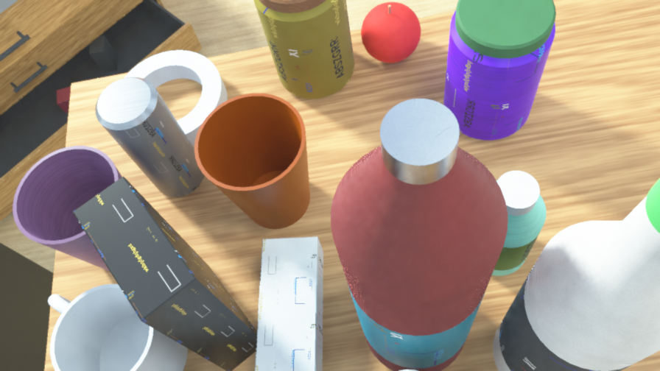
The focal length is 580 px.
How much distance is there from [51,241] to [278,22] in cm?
26.0

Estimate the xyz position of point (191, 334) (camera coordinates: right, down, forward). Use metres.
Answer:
(-0.094, 0.101, 0.392)

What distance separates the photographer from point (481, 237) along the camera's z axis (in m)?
0.263

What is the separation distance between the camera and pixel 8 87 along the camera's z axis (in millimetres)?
1572

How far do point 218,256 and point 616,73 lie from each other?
0.434 meters

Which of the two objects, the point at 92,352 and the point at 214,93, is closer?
the point at 92,352

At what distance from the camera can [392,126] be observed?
0.224m

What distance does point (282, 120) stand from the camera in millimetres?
504

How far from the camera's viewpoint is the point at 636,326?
27.5 cm

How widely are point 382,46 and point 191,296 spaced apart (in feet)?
1.114

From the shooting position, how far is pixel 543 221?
0.437 meters

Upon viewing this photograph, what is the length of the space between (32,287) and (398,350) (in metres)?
0.940

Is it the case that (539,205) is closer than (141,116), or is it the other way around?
(539,205)

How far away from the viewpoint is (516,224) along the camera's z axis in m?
0.426

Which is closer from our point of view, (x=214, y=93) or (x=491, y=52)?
(x=491, y=52)

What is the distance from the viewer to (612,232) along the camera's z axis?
26.7cm

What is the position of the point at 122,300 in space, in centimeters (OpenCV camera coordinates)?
(-17.7, 9.8, 49.5)
